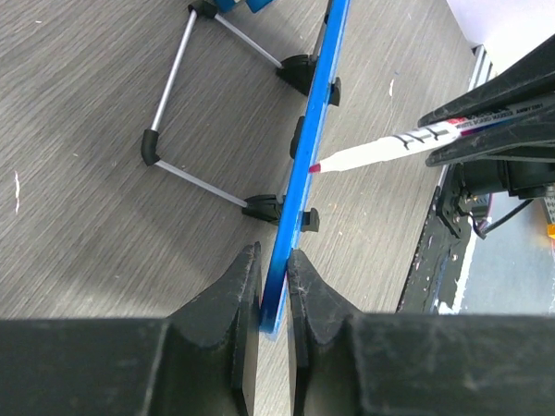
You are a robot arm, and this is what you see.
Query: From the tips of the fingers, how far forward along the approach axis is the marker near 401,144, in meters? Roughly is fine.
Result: about 0.05 m
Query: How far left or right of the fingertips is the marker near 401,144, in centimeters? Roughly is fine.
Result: right: 6 cm
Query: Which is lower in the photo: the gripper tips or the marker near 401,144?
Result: the gripper tips
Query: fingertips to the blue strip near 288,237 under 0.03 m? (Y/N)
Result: Y
